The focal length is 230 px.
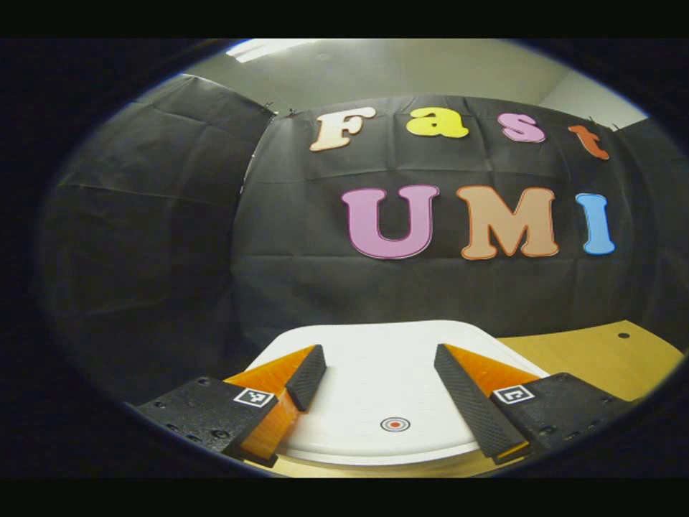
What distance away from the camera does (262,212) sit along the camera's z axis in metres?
0.90

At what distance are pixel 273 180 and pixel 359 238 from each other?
48.8cm

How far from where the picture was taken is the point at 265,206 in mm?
896

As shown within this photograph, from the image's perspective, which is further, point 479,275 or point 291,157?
point 291,157

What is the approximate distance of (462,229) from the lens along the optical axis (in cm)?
65.7

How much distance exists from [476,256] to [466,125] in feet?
2.00

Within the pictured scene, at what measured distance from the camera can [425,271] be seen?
69.9 centimetres

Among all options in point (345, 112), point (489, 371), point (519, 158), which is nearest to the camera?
point (489, 371)

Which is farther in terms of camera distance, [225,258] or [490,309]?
[225,258]

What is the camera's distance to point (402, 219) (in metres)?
0.72

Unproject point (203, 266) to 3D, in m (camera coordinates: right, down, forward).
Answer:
(-0.554, 0.030, 0.759)

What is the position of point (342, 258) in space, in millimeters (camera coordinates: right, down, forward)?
(-7, -1, 786)

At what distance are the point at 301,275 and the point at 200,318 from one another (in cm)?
45.7

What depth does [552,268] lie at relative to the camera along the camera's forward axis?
21.37 inches

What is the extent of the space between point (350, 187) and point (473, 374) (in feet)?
2.60

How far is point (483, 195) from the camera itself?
63.1 centimetres

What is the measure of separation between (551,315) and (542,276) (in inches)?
7.46

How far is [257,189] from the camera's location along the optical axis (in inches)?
36.19

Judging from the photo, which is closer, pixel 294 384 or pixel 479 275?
pixel 294 384

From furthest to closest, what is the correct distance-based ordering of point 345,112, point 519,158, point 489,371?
point 345,112 → point 519,158 → point 489,371

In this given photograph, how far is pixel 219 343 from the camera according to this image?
78.2cm

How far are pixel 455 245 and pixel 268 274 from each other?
2.316 feet

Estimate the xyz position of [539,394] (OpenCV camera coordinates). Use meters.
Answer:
(0.076, 0.065, 0.049)
